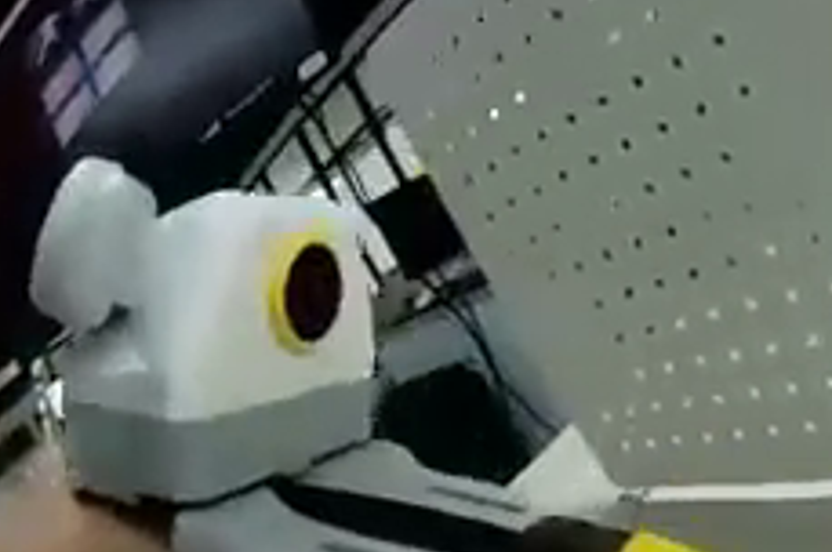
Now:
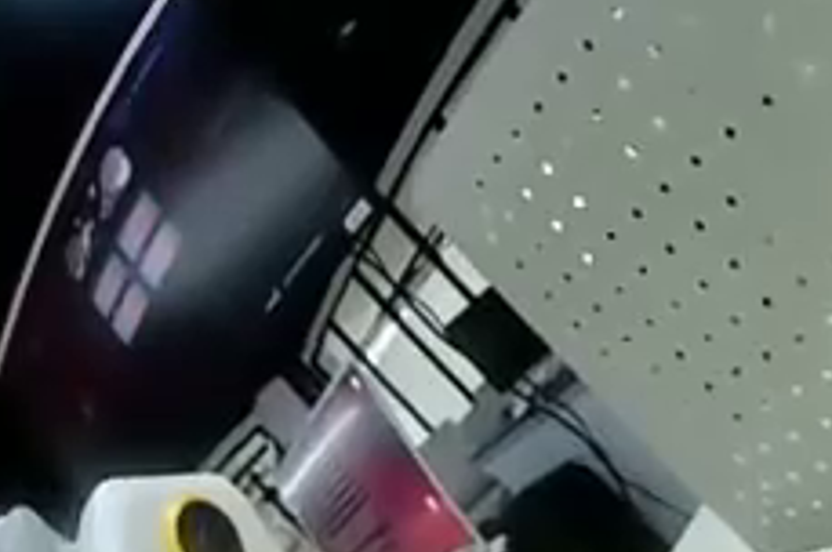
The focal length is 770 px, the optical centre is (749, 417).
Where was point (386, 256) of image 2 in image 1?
[333, 121]
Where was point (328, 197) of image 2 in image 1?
[290, 44]
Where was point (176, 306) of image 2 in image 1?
[119, 117]
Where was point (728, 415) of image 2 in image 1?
[619, 338]
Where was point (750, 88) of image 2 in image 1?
[709, 23]
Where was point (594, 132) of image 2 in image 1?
[554, 32]
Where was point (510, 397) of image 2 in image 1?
[417, 286]
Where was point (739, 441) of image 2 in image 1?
[624, 365]
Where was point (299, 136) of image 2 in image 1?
out of view
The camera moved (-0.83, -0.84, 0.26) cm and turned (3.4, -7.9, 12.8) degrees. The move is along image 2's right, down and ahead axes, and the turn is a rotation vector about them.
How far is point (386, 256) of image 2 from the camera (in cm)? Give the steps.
Same point in image 1: (333, 121)
Lens distortion: too large to triangulate
Depth by eye ≈ 539.7 cm
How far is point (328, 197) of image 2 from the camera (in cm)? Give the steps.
Same point in image 1: (290, 44)
Lens distortion: too large to triangulate
Depth by eye ≈ 57.5 cm
